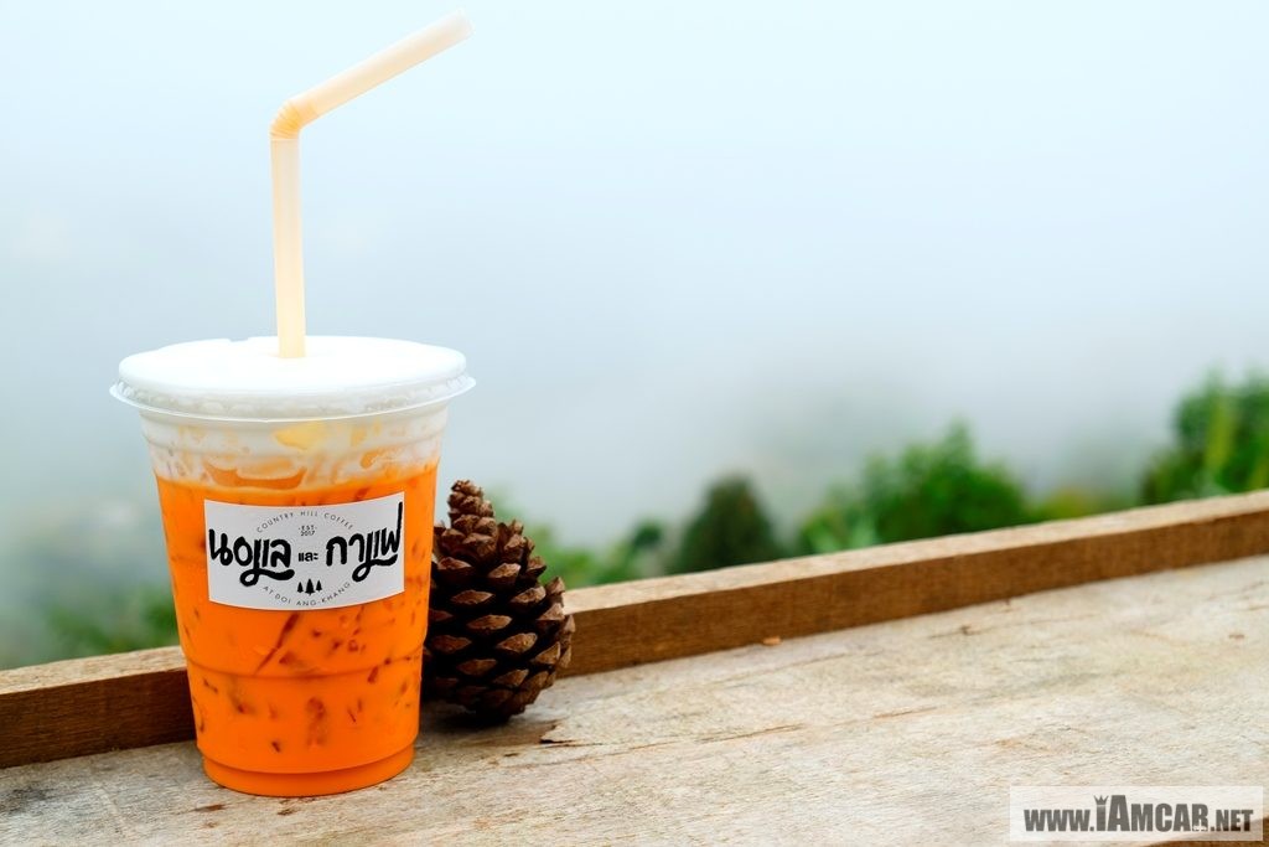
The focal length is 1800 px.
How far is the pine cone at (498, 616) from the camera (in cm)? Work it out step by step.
Edges: (485, 494), (466, 713)
Physical size ≈ 6.9 cm
Size in the image = √((485 − 466)² + (713 − 494)²) = 220 px
Distance from the camera = focal length × physical size / size in the image = 1800 × 6.9 / 220 = 56.5 cm
